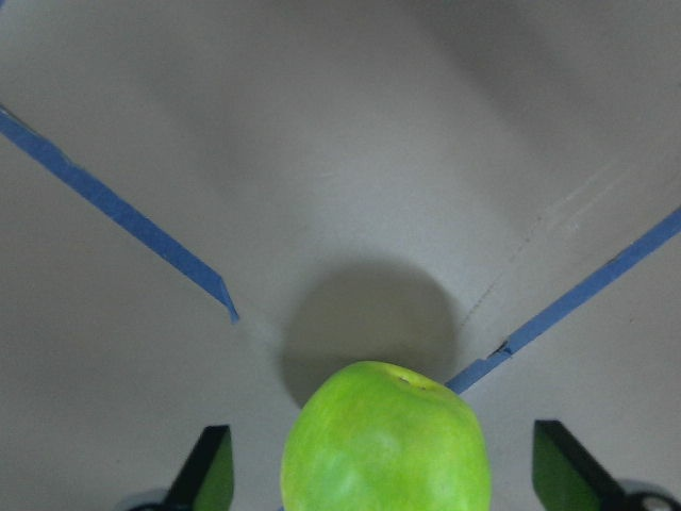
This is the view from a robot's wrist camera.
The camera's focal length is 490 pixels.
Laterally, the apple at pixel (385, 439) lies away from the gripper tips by 0.3 centimeters to the right.
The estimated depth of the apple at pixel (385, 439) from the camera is 16.9 centimeters.
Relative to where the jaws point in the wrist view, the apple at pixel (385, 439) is 0.6 centimeters down.
